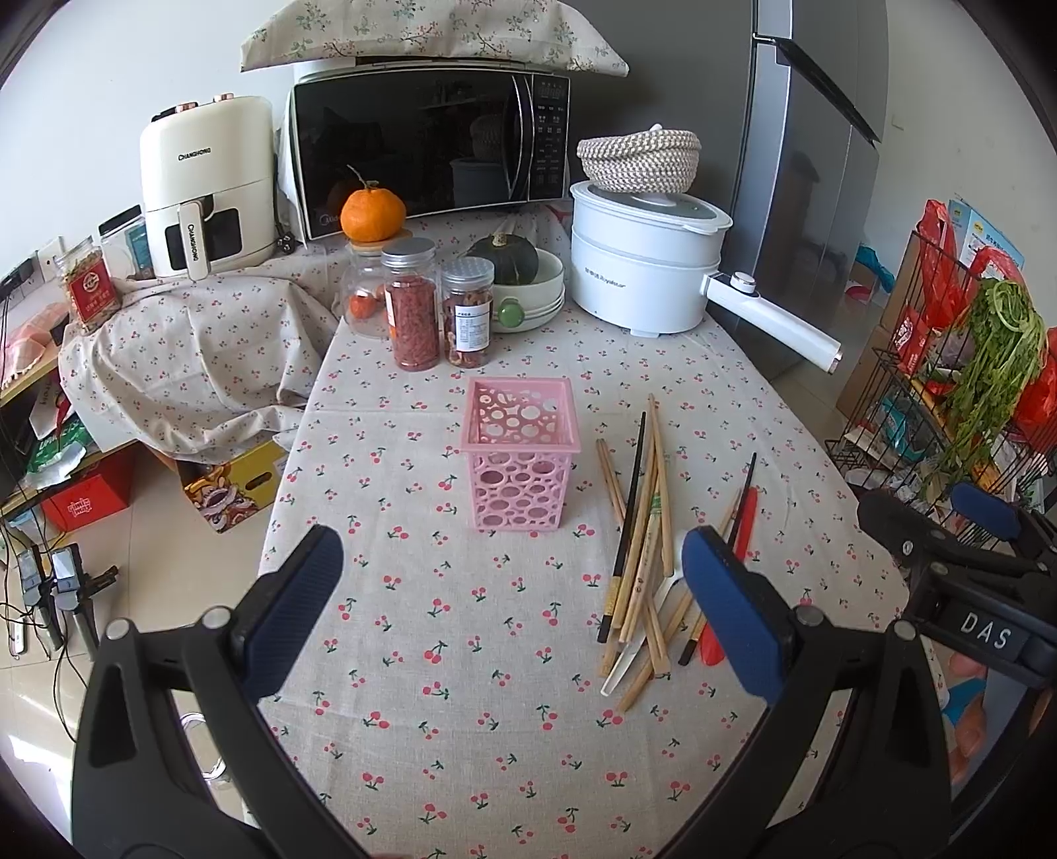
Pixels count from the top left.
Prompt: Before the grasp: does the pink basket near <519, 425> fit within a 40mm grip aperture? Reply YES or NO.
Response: NO

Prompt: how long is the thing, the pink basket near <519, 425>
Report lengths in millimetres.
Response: 118mm

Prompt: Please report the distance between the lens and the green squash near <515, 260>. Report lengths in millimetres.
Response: 493mm

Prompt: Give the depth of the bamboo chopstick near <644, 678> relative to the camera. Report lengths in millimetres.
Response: 218mm

